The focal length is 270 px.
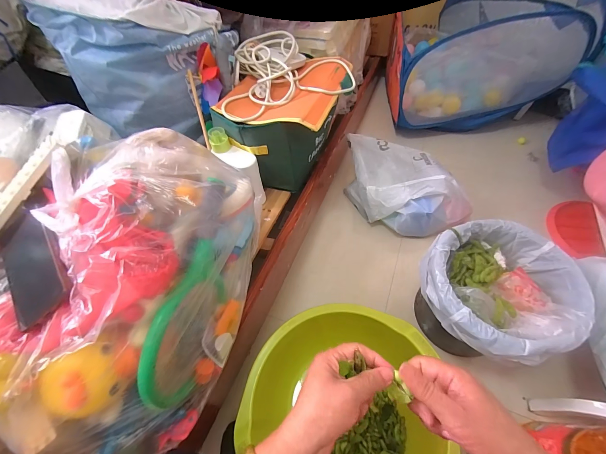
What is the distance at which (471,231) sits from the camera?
0.630 m

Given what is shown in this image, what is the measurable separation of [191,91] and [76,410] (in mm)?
714

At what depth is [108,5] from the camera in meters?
0.606

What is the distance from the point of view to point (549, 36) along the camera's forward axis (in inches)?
39.37

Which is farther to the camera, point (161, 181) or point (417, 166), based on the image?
point (417, 166)

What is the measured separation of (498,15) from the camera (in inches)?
41.26

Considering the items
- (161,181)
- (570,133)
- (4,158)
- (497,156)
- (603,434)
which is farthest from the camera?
(497,156)

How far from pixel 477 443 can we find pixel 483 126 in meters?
1.505

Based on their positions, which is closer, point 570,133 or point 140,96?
point 140,96

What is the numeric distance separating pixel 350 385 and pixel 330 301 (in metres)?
0.609

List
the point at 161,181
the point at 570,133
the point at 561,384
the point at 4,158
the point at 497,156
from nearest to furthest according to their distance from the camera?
the point at 161,181 < the point at 4,158 < the point at 561,384 < the point at 570,133 < the point at 497,156

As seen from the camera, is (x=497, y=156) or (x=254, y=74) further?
(x=497, y=156)

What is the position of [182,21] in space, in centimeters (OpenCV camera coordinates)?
(-29.3, -50.3, 65.6)

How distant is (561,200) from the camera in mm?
996

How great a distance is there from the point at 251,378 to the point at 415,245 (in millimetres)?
655

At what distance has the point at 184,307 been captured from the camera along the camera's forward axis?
37.8 cm

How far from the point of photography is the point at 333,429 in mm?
235

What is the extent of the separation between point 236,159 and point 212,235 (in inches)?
14.91

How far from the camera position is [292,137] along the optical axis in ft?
2.274

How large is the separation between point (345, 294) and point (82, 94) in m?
0.950

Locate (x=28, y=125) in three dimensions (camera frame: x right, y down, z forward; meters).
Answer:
(-0.637, -0.236, 0.623)

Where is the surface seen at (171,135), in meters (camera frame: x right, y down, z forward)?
(-0.226, -0.157, 0.461)

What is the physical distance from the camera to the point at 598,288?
60.6cm
